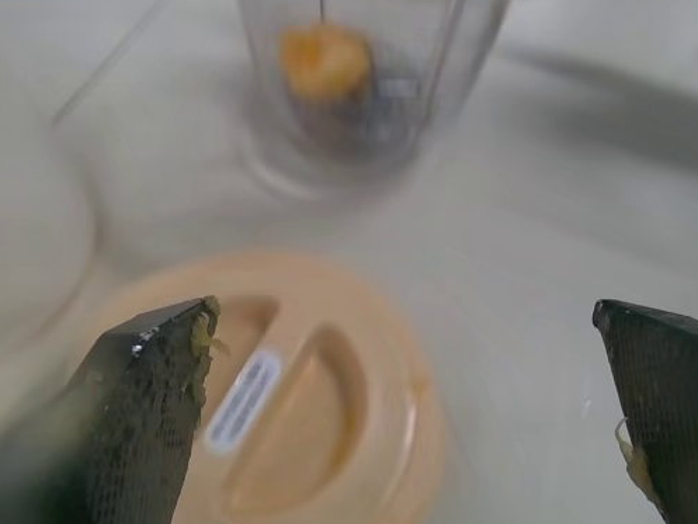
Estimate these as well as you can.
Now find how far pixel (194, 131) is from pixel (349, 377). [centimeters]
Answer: ~17 centimeters
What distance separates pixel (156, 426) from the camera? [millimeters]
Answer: That's 74 millimeters.
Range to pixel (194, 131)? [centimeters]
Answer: The depth is 31 centimeters.
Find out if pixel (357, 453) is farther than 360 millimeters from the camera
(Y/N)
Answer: N
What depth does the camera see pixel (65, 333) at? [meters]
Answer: That's 0.23 meters.
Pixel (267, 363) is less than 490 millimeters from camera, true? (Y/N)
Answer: Y
